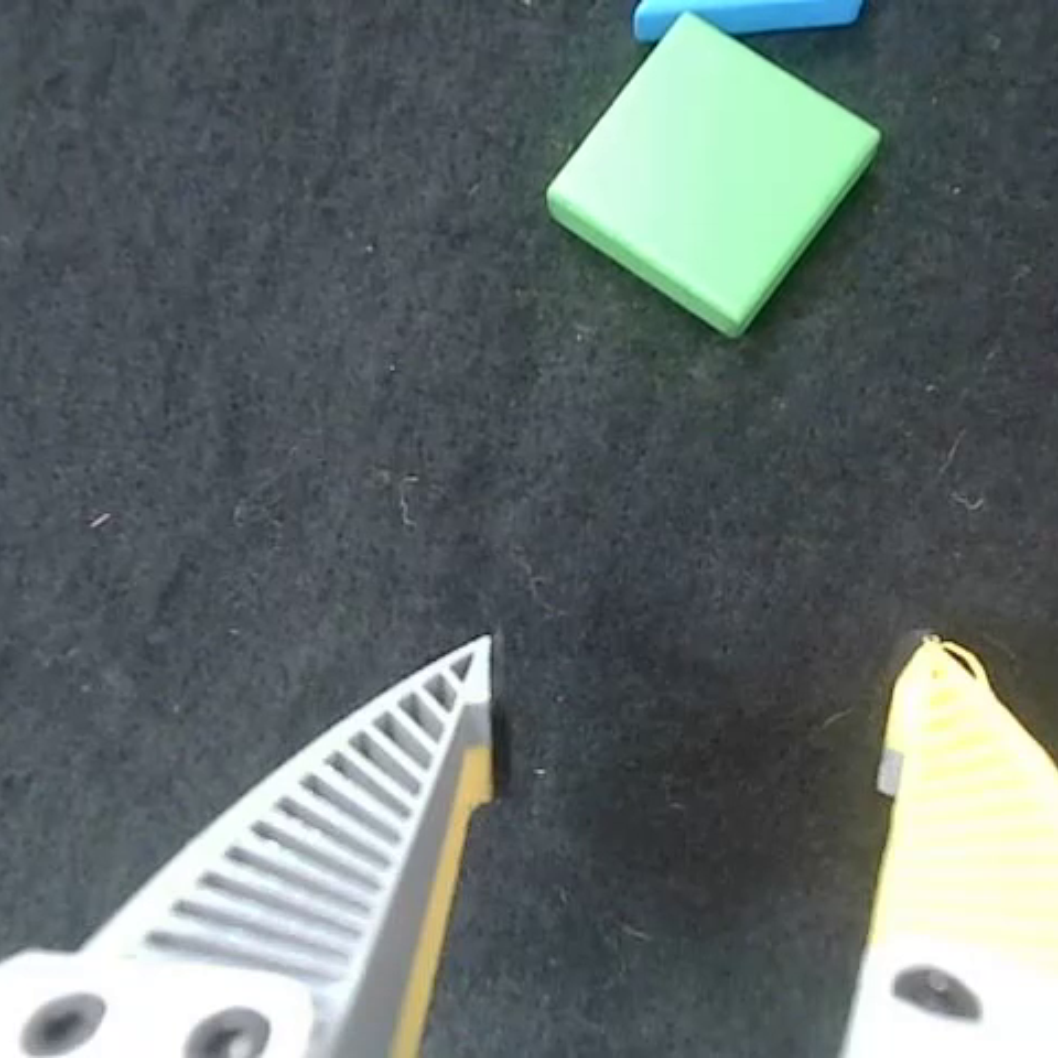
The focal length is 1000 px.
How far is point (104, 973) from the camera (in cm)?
7.3
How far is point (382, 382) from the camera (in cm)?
15.6
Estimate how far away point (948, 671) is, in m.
0.118
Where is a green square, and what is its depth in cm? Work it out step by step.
Pixel: (715, 168)
Endpoints: (636, 274), (785, 71)
Apparent size = √((785 - 636)² + (274 - 71)²) = 252 px
Real size ≈ 3.6 cm
Depth = focal length · real size / apparent size = 1000 · 3.6 / 252 = 14.3 cm
